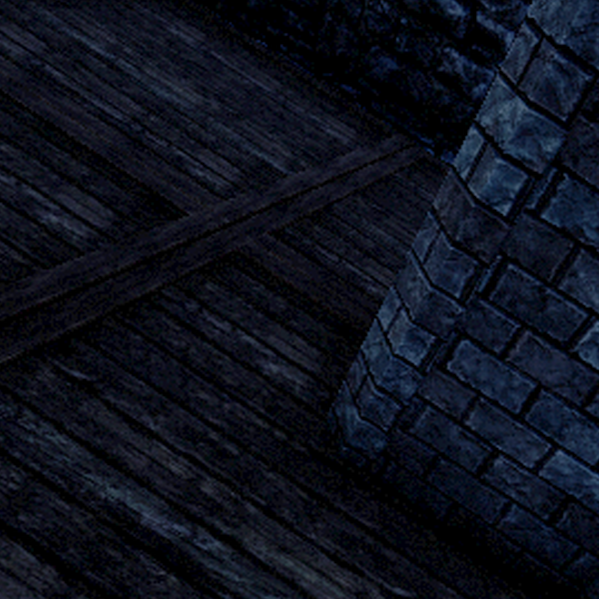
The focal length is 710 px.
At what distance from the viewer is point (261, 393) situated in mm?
3490

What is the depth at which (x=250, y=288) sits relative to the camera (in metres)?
4.17

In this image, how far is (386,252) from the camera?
200 inches

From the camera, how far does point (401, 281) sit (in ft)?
9.77

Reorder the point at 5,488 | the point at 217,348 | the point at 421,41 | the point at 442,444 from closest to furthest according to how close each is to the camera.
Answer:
the point at 5,488, the point at 442,444, the point at 217,348, the point at 421,41

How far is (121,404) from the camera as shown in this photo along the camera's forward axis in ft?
10.4

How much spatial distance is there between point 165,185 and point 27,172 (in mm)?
727

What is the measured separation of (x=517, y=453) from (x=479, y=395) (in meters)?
0.30

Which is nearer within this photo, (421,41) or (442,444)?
(442,444)

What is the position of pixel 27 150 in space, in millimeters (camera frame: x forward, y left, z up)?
(4512, 1450, 783)

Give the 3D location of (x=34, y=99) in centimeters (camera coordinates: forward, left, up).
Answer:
(493, 153, 116)

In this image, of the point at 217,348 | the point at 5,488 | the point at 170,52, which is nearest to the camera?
the point at 5,488

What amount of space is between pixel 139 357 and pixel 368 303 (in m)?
1.51

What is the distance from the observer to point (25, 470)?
2756mm

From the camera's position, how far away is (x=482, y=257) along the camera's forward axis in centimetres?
262

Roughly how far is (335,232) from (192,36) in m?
2.87

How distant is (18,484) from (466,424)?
1.70m

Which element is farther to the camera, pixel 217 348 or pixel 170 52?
pixel 170 52

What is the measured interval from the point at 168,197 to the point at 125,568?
253 cm

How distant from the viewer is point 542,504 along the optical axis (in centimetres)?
285

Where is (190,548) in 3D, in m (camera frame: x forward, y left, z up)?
(2.67, 0.39, -0.94)

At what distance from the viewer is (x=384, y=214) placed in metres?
5.57
